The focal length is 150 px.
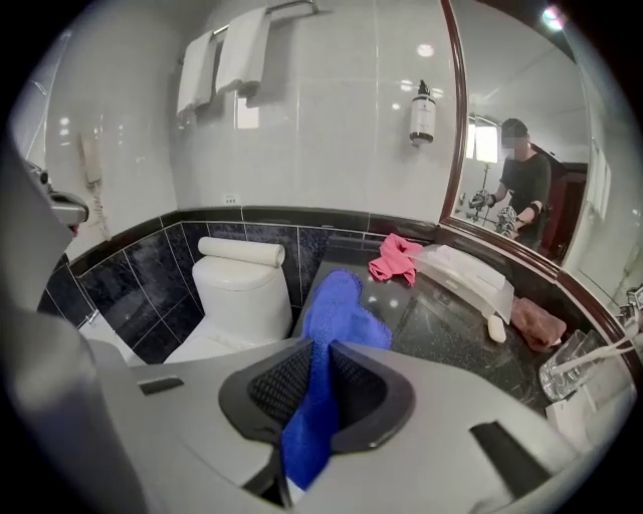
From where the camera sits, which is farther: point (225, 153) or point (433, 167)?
point (225, 153)

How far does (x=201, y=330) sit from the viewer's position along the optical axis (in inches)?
22.29

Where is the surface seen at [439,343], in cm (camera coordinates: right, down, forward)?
(17.2, 12.2, 17.4)

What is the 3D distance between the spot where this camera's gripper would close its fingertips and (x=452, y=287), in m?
0.319

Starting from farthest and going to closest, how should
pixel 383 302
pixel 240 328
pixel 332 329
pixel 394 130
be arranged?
pixel 240 328 > pixel 394 130 > pixel 383 302 > pixel 332 329

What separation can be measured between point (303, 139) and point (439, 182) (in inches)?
16.63

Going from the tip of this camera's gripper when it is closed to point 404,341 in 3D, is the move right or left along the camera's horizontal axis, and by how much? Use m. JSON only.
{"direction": "right", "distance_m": 0.123}

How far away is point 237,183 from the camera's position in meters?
0.482

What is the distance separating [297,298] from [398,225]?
1.713 feet

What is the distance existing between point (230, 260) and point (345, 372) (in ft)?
2.055

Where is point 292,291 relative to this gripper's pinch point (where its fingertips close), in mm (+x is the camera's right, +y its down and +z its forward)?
(-128, 90, 575)

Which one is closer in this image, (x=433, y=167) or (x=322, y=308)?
(x=322, y=308)

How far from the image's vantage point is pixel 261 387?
2.15 inches

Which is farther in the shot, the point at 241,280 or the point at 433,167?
the point at 241,280

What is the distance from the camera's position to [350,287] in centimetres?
12.7

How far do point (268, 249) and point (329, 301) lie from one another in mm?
459

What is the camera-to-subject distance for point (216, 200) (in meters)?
0.533

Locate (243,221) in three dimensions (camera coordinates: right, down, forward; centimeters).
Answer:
(-31.1, -15.4, 55.3)

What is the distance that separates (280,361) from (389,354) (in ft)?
0.209

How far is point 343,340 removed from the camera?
10.3 cm

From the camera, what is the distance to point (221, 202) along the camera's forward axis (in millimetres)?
532

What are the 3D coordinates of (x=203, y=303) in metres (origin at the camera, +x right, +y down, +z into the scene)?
(-0.542, 0.198, 0.578)

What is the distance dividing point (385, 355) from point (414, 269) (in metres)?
0.285

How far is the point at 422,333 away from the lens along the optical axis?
0.193 metres

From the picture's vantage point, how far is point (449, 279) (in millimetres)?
264

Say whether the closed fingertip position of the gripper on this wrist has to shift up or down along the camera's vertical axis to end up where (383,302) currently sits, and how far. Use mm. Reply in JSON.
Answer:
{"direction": "down", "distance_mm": 22}

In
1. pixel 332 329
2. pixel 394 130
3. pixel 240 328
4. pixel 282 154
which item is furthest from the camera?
pixel 240 328
